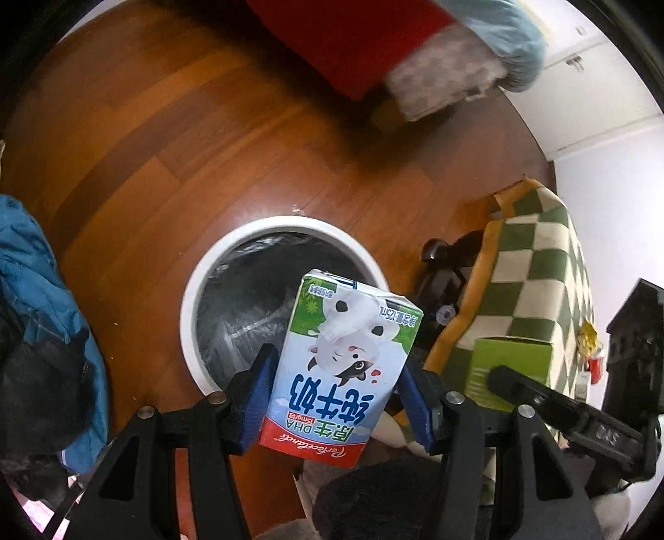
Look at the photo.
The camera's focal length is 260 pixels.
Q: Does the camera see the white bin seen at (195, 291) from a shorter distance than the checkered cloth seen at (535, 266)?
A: yes
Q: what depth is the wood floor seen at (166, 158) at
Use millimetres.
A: That's 442 mm.
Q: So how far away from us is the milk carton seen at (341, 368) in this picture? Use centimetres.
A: It's 9.1 cm away.
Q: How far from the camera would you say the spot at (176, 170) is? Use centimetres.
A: 45.2 cm or so.
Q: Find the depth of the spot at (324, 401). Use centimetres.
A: Depth: 9.3 cm.
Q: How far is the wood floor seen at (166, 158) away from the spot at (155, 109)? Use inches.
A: Roughly 7.3 in.
